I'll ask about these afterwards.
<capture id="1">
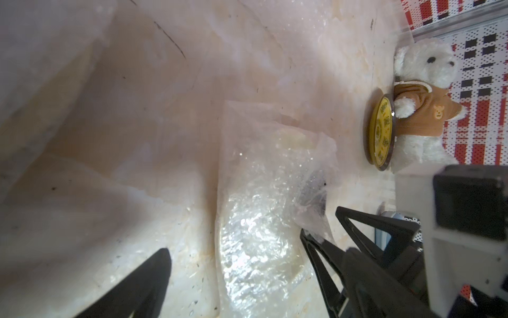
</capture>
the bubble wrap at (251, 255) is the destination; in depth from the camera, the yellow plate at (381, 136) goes closer
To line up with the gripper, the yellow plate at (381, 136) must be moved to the left in this image.
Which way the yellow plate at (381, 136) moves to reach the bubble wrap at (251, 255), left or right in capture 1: left.
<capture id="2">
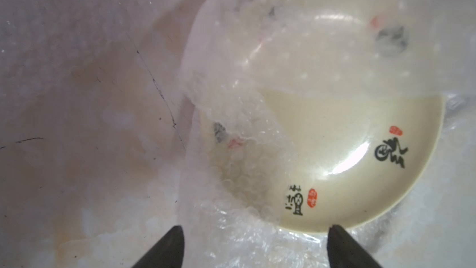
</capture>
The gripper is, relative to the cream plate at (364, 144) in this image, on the left.
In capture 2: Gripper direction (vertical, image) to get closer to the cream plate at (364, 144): up.
